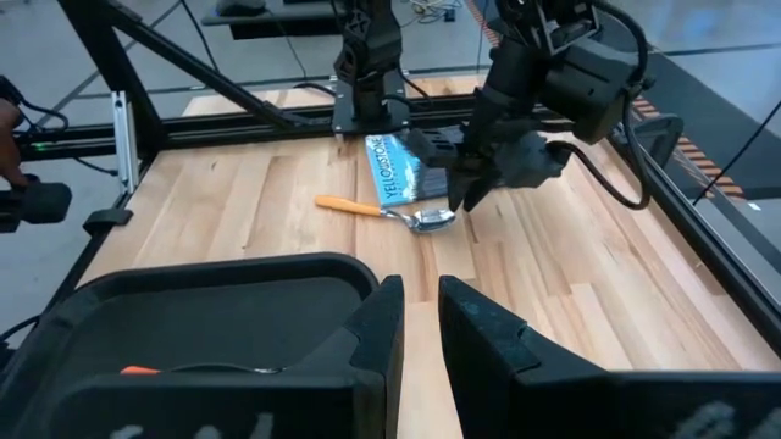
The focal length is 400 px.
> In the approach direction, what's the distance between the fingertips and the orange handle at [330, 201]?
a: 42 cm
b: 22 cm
a
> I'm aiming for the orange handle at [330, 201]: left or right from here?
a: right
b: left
b
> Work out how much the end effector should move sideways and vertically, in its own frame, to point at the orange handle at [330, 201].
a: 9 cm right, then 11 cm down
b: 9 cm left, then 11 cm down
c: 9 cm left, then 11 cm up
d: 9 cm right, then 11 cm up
b
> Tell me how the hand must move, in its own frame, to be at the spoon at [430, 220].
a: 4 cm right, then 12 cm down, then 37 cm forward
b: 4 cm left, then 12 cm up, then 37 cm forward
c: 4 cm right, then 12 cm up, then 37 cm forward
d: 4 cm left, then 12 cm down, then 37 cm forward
a
